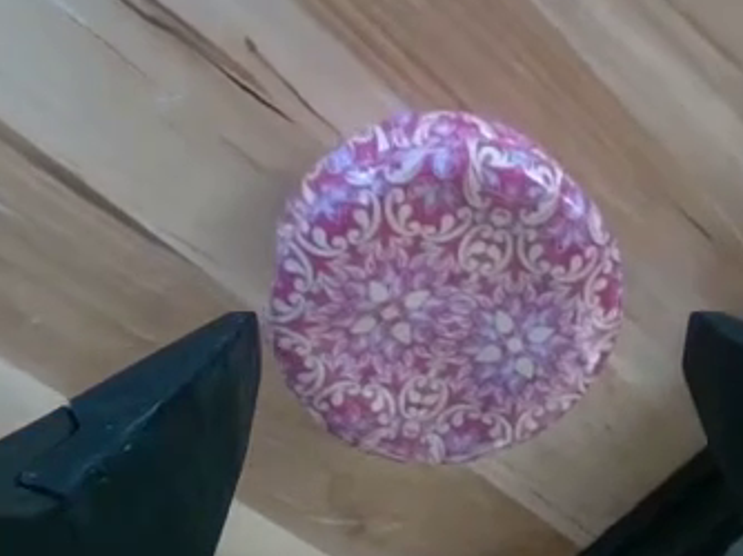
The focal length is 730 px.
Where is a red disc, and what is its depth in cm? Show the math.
Position in the image: (446, 285)
Endpoints: (314, 168), (561, 415)
Size in the image = sqrt((561 - 314)**2 + (415 - 168)**2) = 349 px
Real size ~ 6.5 cm
Distance = focal length * real size / size in the image = 730 * 6.5 / 349 = 13.6 cm
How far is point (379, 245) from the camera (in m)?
0.121
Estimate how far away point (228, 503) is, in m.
0.093
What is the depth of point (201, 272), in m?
0.168
